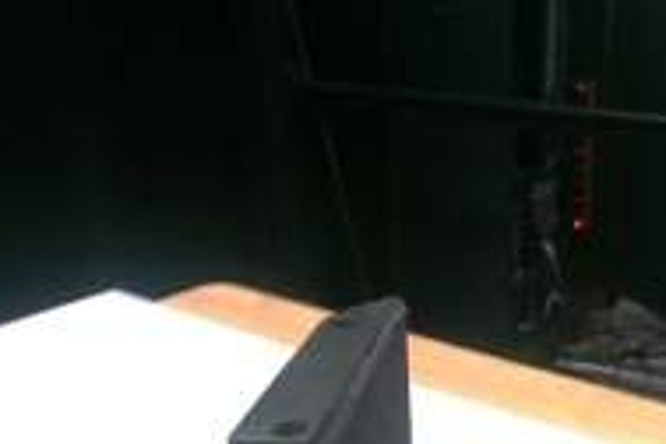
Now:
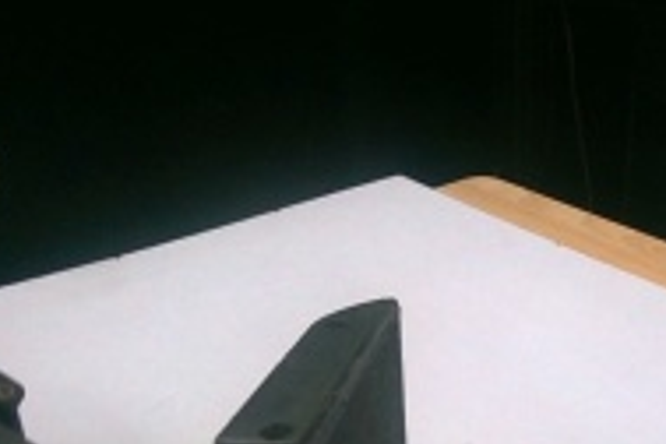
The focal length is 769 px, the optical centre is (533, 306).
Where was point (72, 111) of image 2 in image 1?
out of view
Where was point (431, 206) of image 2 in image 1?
[151, 320]
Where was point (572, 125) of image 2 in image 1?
[342, 225]
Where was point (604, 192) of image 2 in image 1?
[381, 288]
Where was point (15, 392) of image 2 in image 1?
out of view
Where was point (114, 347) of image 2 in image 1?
out of view
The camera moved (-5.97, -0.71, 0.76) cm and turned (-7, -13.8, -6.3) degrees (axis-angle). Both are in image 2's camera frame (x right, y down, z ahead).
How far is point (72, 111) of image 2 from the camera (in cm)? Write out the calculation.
Same point in image 1: out of view, so can't triangulate
Depth by eye ≈ 100.3 cm
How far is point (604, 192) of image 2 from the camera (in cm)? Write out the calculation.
Same point in image 1: (381, 288)
Lens distortion: small
Corrected for the turn = (381, 288) rotated by (7, 13.8, 6.3) degrees = (575, 188)
Disparity in x = 575 - 604 = -29 px
Pixels from centre = 575 - 533 = 42 px
Depth = (focal length * move right - pixels from centre * move ahead) / disparity = (769 * (-5.97) - 42 * 0.76) / (-29) = (-4590.93 - 31.92) / (-29) = -4622.85 / (-29) = 159.4 cm
